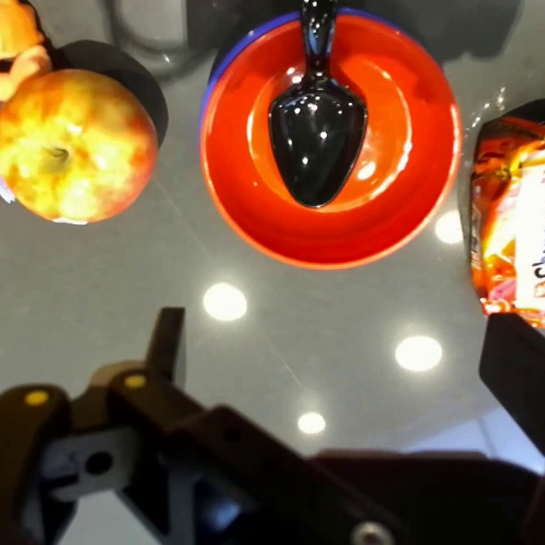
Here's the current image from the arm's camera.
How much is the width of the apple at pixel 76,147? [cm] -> 8.2 cm
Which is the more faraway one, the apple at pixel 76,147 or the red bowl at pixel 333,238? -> the red bowl
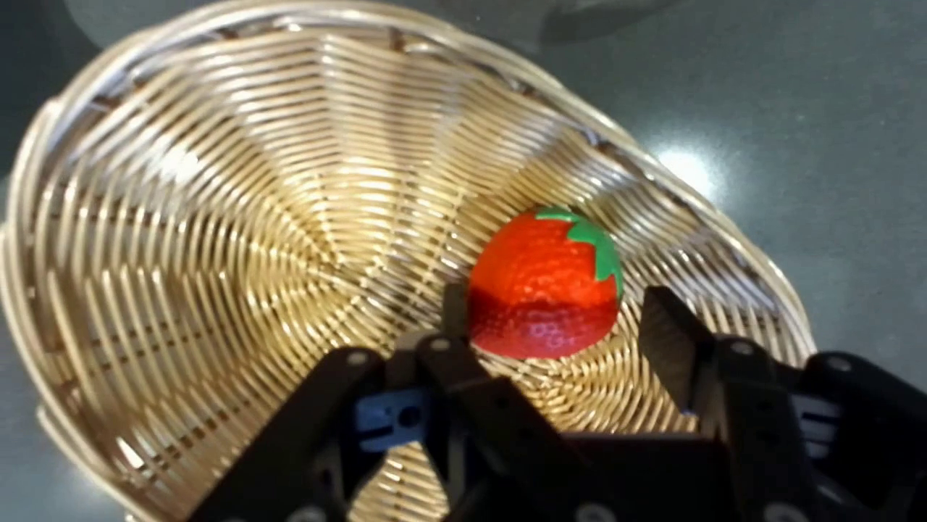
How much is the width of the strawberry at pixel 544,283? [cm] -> 4.6 cm
